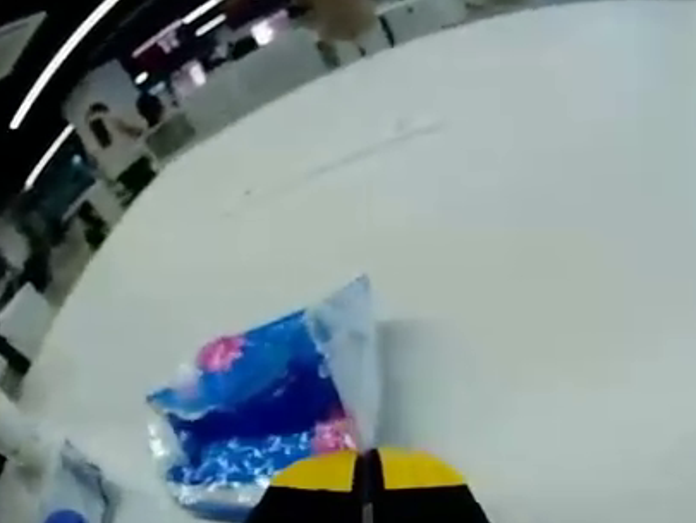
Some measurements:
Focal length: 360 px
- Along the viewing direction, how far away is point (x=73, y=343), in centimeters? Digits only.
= 40
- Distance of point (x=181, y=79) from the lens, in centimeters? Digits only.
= 305
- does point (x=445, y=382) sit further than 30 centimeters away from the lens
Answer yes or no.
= No.
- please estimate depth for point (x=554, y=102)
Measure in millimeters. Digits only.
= 280
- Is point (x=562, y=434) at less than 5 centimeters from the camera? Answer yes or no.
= No.
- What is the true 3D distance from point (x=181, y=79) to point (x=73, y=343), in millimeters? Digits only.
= 3525
